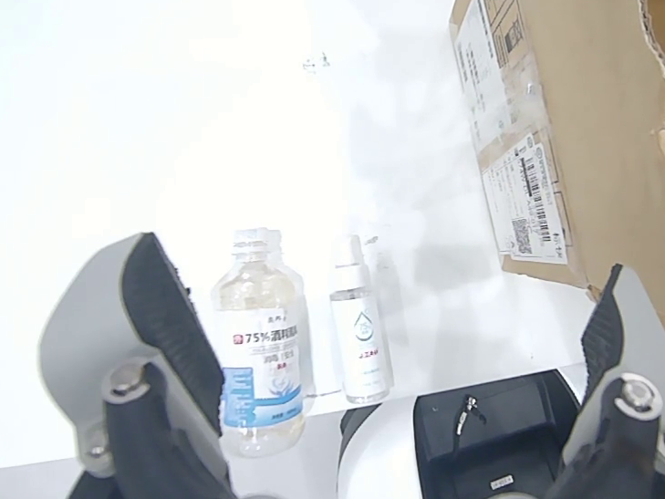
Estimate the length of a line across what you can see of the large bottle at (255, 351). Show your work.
Real size ≈ 18.2 cm
Edges: (250, 230), (260, 456)
Apparent size = √((260 - 250)² + (456 - 230)²) = 226 px
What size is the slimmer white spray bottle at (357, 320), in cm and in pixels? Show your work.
Real size ≈ 14.4 cm
Edges: (344, 236), (370, 403)
Apparent size = √((370 - 344)² + (403 - 236)²) = 169 px
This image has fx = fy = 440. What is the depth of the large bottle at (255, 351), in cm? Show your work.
Distance from the camera = focal length · real size / apparent size = 440 · 18.2 / 226 = 35.4 cm
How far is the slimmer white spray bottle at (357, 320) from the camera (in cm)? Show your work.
Distance from the camera = focal length · real size / apparent size = 440 · 14.4 / 169 = 37.5 cm
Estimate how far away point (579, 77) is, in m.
0.176
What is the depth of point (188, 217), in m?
0.388
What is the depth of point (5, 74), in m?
0.375
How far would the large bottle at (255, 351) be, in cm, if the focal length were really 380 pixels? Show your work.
Distance from the camera = focal length · real size / apparent size = 380 · 18.2 / 226 = 30.6 cm
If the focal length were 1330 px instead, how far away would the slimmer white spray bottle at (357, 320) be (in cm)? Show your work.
Distance from the camera = focal length · real size / apparent size = 1330 · 14.4 / 169 = 113.3 cm
